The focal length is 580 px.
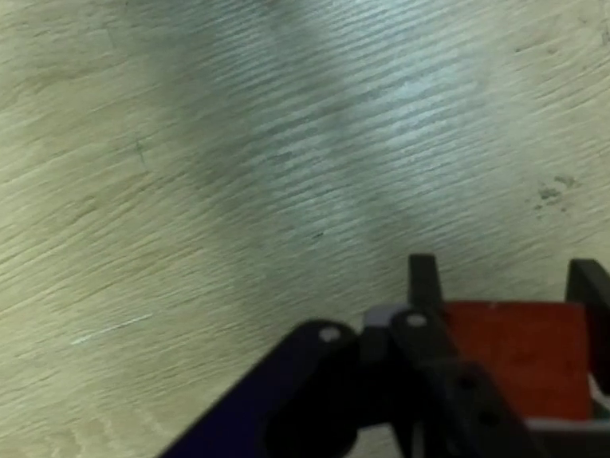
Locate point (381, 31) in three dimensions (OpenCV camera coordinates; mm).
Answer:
(38, -97, 287)

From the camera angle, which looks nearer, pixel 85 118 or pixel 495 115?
pixel 495 115

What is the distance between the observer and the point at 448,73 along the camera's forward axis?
27.8cm

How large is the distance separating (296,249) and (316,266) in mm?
13

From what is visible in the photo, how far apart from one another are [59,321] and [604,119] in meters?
0.282

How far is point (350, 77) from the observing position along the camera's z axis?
0.288 m

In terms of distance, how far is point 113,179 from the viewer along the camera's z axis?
309 millimetres

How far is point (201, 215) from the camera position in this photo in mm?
297

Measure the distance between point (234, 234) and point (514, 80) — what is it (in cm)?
15.4

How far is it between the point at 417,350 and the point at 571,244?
17.9cm

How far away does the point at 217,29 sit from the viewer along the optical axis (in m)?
0.305

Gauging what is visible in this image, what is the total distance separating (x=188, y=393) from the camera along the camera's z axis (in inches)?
11.44

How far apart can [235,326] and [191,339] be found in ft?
0.074

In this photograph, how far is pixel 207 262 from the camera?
295 millimetres

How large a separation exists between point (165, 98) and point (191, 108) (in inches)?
0.58

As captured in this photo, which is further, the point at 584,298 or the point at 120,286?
the point at 120,286

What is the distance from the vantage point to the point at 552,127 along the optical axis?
0.868 feet

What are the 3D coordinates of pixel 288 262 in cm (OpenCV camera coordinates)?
(-0.8, 1.6, 28.6)

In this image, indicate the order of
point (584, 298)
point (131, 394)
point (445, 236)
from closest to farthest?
1. point (584, 298)
2. point (445, 236)
3. point (131, 394)

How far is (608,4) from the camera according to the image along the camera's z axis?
264 mm

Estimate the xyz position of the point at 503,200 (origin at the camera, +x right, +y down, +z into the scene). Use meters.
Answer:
(0.093, -0.013, 0.266)

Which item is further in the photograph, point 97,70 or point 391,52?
point 97,70

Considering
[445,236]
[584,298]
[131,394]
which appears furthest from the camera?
[131,394]
